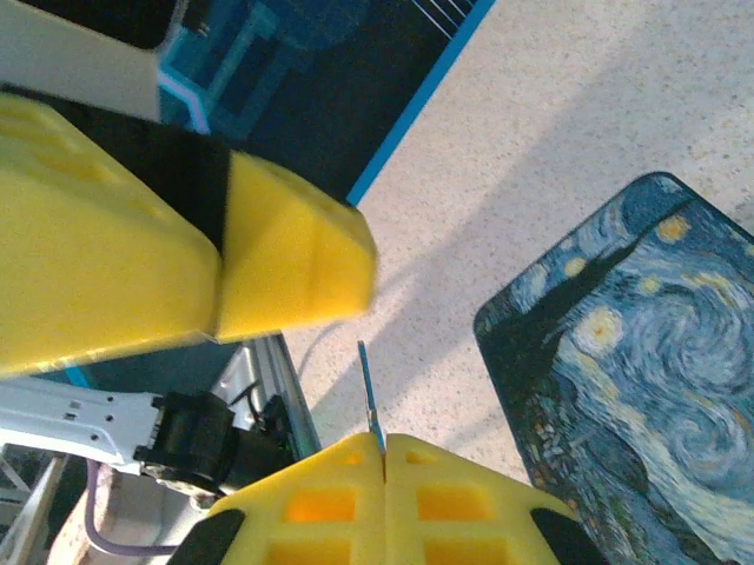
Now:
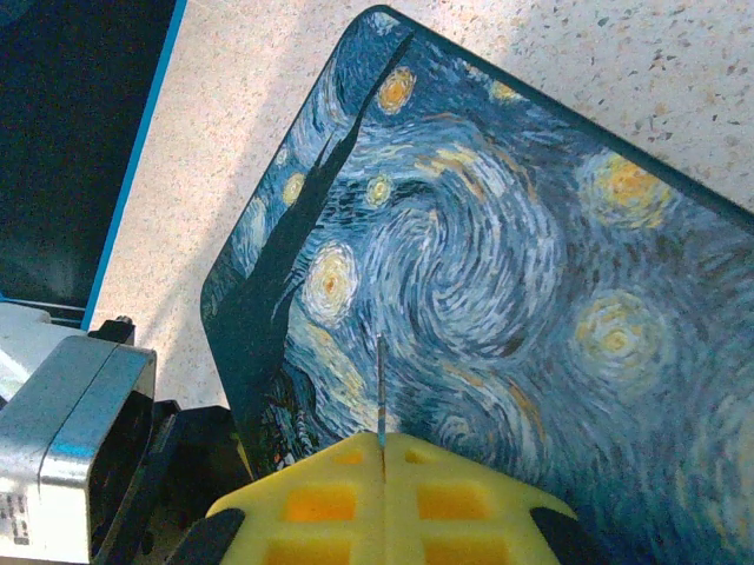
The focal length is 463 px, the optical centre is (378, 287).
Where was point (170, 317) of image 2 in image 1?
[399, 290]
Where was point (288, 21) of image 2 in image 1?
[571, 88]
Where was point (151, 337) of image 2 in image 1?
[375, 302]
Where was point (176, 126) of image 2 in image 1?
[432, 145]
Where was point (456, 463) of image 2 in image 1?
on the gripper
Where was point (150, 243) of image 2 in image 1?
[386, 230]
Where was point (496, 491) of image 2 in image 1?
on the gripper
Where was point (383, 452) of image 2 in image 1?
on the gripper
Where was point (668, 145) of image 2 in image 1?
out of view
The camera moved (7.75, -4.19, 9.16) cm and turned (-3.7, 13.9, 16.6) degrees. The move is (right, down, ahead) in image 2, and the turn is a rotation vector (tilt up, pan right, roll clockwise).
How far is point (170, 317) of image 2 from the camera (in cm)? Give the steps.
In image 1: (399, 290)
Lens distortion: small
Without the rotation = (399, 290) rotated by (3.7, -13.9, -16.6) degrees = (283, 270)
Parallax in x = 283 − 170 = 113 px
Pixels from centre = 283 − 378 = -95 px
Depth = (focal length × move right − pixels from centre × move ahead) ÷ parallax = (463 × 7.75 − (-95) × 9.16) ÷ 113 = (3588.25 − (-870.2)) ÷ 113 = 4458.45 ÷ 113 = 39.5 cm
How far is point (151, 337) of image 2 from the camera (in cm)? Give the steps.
In image 1: (375, 302)
Lens distortion: small
Without the rotation = (375, 302) rotated by (3.7, -13.9, -16.6) degrees = (262, 289)
Parallax in x = 262 − 151 = 111 px
Pixels from centre = 262 − 378 = -116 px
Depth = (focal length × move right − pixels from centre × move ahead) ÷ parallax = (463 × 7.75 − (-116) × 9.16) ÷ 111 = (3588.25 − (-1062.56)) ÷ 111 = 4650.81 ÷ 111 = 41.9 cm
